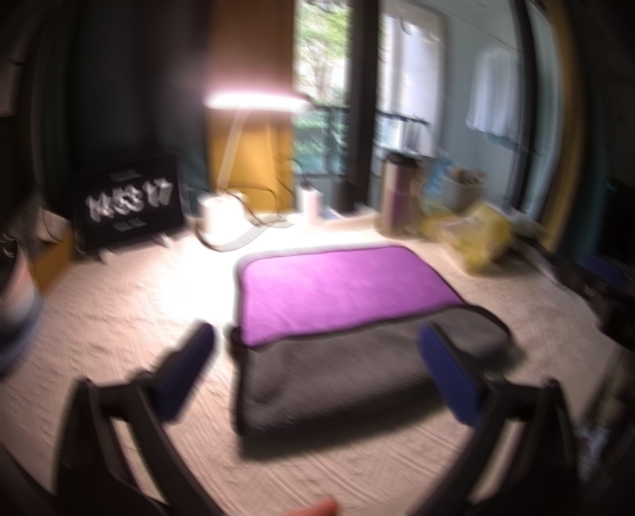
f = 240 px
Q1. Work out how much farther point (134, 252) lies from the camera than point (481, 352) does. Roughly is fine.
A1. 18 cm

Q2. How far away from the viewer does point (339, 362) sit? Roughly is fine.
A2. 21 cm

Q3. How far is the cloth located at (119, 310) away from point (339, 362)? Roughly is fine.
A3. 29 cm

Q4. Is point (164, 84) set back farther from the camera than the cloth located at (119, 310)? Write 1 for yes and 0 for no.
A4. 1

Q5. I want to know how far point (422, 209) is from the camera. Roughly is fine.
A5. 48 cm

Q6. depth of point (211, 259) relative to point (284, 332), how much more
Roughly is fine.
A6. 12 cm

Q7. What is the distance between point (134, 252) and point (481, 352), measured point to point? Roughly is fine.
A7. 56 cm

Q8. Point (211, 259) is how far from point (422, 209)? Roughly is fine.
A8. 43 cm

